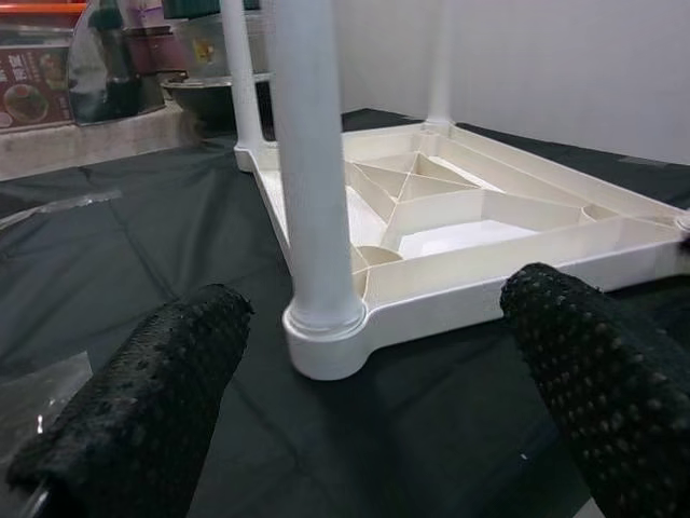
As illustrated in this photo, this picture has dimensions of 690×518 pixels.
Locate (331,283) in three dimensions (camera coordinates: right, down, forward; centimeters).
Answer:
(-1.0, 1.4, 25.1)

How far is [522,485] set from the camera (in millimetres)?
205

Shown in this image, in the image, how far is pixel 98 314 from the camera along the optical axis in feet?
1.17

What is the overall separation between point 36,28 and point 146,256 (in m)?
1.01

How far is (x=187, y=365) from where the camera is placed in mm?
70

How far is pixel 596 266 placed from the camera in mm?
289

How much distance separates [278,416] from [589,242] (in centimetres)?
24.5

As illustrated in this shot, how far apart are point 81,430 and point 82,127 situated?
1.39 meters

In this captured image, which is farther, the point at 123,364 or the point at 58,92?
the point at 58,92

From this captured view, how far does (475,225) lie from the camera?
0.44m

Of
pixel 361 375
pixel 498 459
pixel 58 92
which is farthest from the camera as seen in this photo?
pixel 58 92

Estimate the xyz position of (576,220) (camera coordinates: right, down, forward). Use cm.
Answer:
(20.0, -3.3, 38.8)

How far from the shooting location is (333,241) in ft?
0.79

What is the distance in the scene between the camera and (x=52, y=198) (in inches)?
24.99

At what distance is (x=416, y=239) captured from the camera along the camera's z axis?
421 millimetres

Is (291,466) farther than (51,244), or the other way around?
(51,244)

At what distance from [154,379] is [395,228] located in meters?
0.37

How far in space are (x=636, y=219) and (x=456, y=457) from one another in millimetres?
239

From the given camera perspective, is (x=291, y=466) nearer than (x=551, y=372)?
No

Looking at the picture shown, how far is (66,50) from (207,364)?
4.488 ft

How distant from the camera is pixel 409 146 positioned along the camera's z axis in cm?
69.5

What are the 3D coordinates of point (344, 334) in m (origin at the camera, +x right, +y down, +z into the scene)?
(-0.003, 0.044, 0.261)

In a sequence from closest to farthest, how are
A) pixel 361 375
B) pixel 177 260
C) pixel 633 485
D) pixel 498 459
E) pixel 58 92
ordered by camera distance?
pixel 633 485
pixel 498 459
pixel 361 375
pixel 177 260
pixel 58 92
